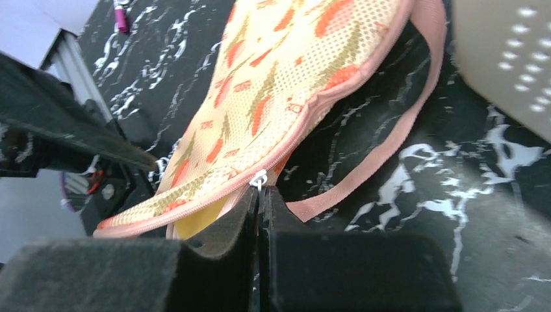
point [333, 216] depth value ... 0.214 metres.
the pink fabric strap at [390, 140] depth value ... 0.203 metres.
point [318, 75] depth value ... 0.163 metres.
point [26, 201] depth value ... 0.494 metres.
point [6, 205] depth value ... 0.537 metres.
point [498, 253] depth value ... 0.161 metres.
